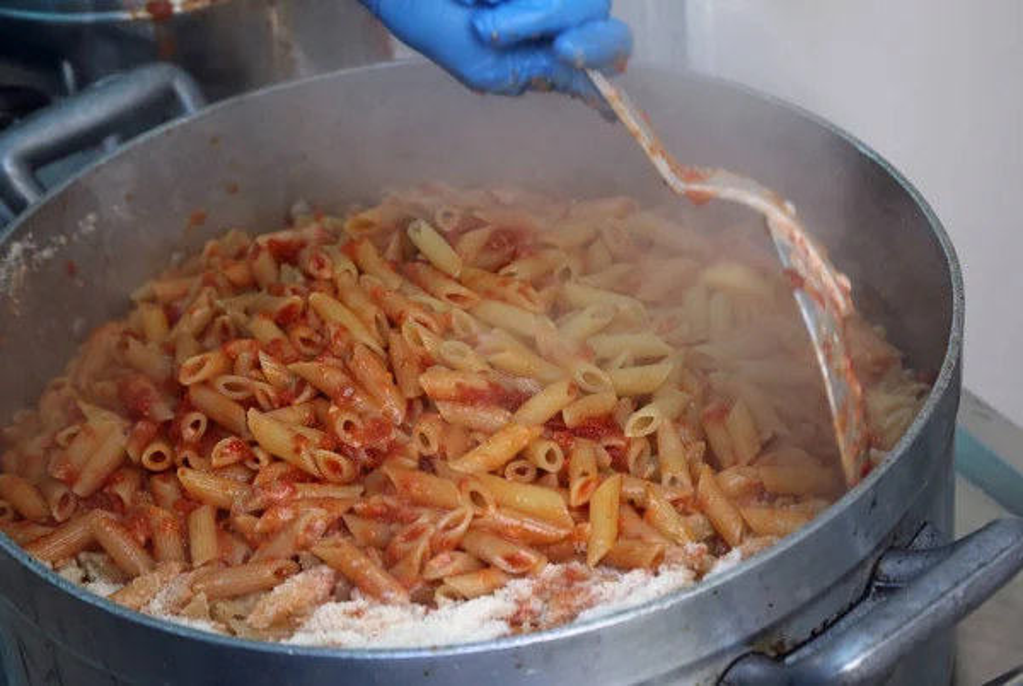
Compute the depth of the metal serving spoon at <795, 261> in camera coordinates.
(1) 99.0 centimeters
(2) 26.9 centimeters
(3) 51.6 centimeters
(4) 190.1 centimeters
(1) 99.0 centimeters
